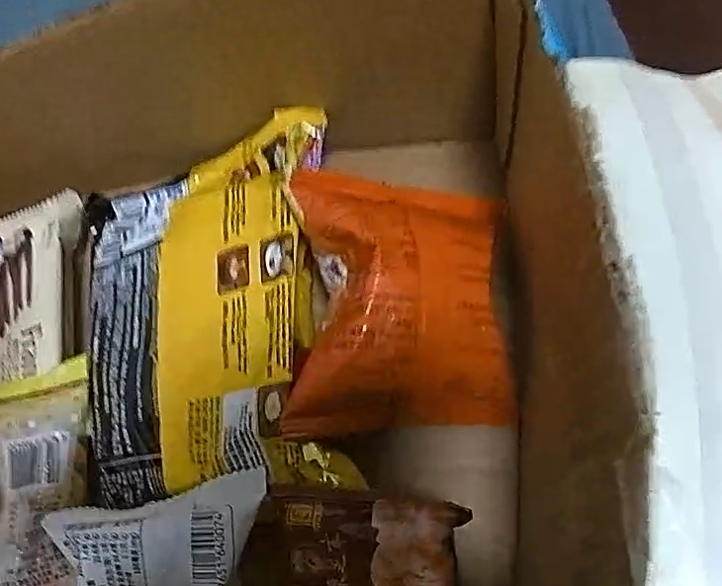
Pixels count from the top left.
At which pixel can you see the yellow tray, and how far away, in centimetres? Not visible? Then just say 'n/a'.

n/a

depth from camera for the open brown cardboard box at (575, 391)
No need to be exact. Not visible? Then just say 'n/a'.

Around 16 cm.

